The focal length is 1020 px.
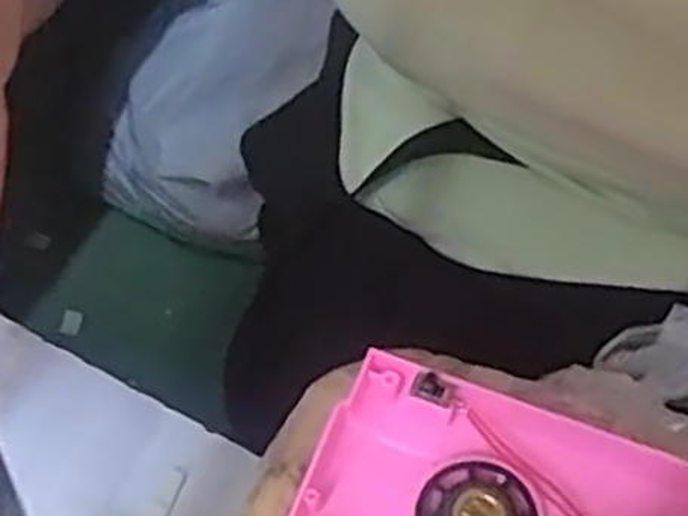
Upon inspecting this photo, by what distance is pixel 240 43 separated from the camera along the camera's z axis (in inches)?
34.00

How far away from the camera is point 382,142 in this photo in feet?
1.284

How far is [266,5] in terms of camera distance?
34.40 inches

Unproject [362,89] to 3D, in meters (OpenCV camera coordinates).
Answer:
(0.007, -0.066, 0.413)

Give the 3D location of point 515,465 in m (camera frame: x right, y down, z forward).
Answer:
(0.041, 0.050, 0.245)

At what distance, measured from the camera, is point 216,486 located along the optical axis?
27.7 centimetres

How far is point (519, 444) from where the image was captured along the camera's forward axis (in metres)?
0.247

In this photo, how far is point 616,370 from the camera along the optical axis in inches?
11.32

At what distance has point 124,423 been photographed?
29.6 centimetres

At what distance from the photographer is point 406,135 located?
1.254ft

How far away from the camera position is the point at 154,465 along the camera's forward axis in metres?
0.287

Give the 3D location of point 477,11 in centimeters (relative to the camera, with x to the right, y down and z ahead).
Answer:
(3.1, -5.7, 24.7)
